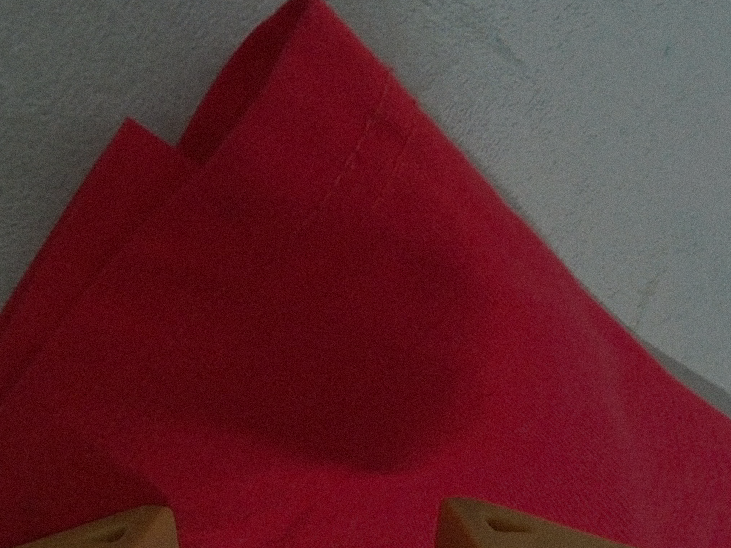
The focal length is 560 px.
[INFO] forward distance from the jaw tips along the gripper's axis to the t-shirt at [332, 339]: 1.6 centimetres
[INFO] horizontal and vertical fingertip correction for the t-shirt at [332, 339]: right by 0.5 centimetres, up by 2.7 centimetres
